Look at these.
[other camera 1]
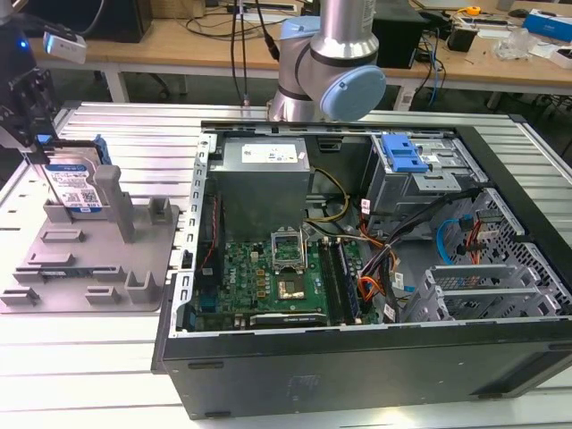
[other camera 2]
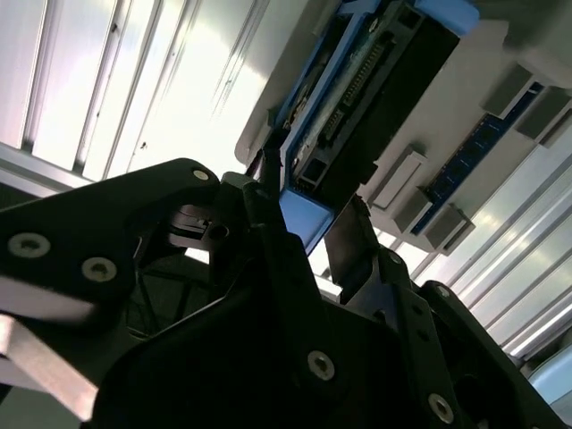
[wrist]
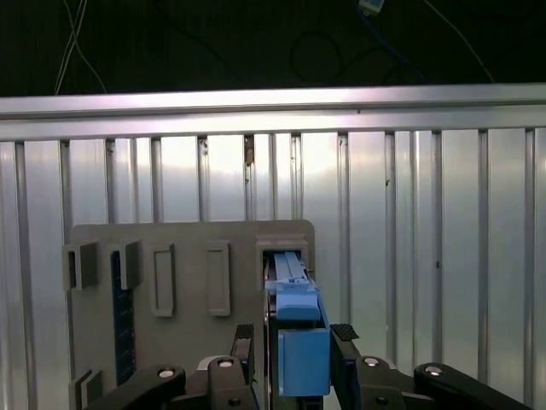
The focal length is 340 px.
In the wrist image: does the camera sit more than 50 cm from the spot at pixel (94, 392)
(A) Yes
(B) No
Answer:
B
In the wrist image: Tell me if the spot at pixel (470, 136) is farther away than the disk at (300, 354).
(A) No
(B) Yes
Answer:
B
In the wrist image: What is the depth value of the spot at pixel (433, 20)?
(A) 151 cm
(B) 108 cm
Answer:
B
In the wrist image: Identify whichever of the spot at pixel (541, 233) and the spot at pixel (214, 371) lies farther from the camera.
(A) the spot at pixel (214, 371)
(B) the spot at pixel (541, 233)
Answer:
B
